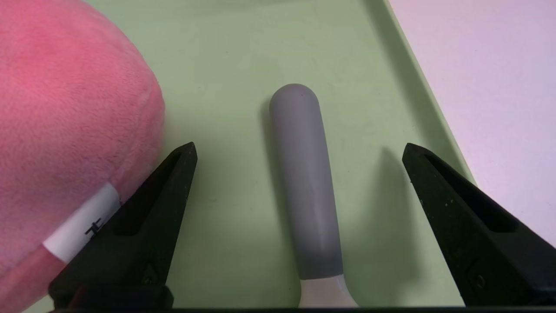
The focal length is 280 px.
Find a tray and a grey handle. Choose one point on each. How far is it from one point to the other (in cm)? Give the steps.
Tray: at (226, 65), depth ≈ 15.8 cm
Grey handle: at (303, 183), depth ≈ 11.6 cm
Difference in the image plane ≈ 7.4 cm
Depth difference = 15.8 - 11.6 = 4.2 cm
Straight-line distance = √(difference in the image plane² + depth difference²) = √(7.4² + 4.2²) = 8.5 cm
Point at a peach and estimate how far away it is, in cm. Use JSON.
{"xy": [65, 108], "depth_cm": 7.0}
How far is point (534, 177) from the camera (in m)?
0.137
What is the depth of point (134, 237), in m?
0.072
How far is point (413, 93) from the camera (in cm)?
14.7
